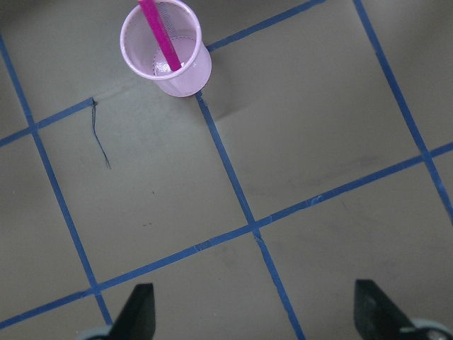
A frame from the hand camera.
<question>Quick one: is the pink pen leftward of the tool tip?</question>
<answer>Yes.</answer>
